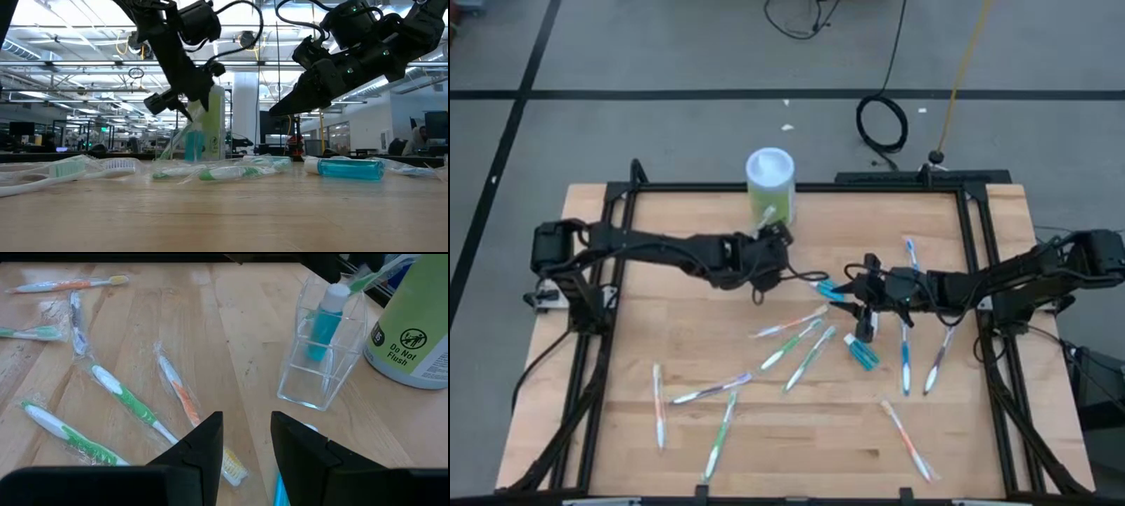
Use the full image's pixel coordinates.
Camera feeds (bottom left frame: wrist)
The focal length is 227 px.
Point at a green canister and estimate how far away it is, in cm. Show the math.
Pixel: (413, 320)
Opposite edges: (405, 274), (405, 384)
Size in pixels = 384 - 274 = 110 px
Real size: about 12.2 cm
Distance from the camera = focal length * real size / size in pixels = 227 * 12.2 / 110 = 25.2 cm
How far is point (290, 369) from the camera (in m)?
0.277
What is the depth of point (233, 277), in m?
0.466
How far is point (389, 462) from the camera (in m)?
0.201
